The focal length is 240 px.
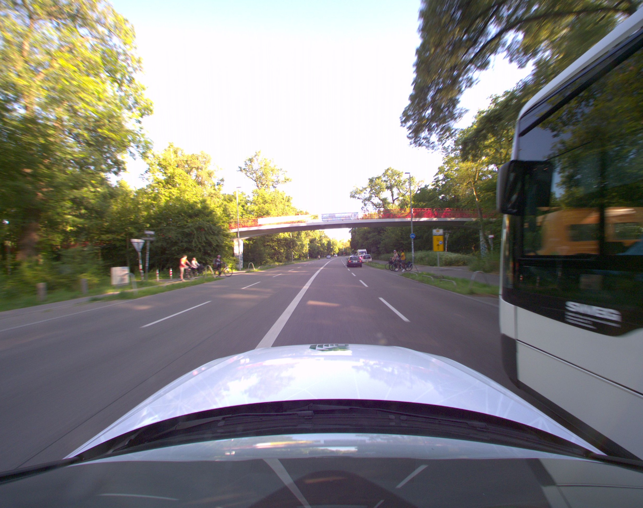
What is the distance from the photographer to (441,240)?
13577 millimetres

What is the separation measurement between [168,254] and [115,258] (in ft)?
27.5

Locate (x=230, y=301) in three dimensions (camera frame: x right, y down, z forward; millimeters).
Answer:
(-3293, 1644, 8297)

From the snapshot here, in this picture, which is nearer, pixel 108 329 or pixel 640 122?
pixel 640 122

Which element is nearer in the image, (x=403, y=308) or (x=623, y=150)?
(x=623, y=150)

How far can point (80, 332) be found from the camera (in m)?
5.04

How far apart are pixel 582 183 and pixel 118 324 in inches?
319

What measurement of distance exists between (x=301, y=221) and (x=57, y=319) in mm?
26441

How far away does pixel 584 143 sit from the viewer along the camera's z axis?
1652 millimetres

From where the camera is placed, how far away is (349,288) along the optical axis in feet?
34.9

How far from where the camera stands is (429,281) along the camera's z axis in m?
12.5

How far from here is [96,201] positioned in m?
18.4

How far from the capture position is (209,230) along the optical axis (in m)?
25.2

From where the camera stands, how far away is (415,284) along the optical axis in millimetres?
12147

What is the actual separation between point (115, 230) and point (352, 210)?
25.4 meters

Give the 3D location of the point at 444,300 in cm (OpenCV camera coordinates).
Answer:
(387, 153, 784)

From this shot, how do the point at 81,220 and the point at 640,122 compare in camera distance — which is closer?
the point at 640,122

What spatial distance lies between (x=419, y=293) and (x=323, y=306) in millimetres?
4259

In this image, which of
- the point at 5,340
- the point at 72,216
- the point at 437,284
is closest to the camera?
the point at 5,340

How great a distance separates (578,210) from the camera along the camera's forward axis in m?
1.67

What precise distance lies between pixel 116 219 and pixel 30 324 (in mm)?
21231

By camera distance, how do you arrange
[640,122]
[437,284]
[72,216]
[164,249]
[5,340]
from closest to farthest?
[640,122] < [5,340] < [437,284] < [72,216] < [164,249]

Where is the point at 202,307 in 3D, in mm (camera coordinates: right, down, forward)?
(-3757, 1658, 7304)
